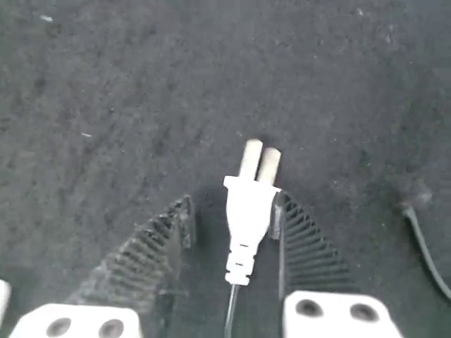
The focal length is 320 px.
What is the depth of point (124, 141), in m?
0.12
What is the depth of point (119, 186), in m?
0.12
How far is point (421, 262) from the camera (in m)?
0.13
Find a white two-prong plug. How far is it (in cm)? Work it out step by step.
Location: (251, 196)
Endpoints: (252, 139), (252, 270)
Apparent size = 270 - 139 = 131 px
Real size ≈ 5.0 cm
Distance from the camera = focal length * real size / apparent size = 320 * 5.0 / 131 = 12.2 cm
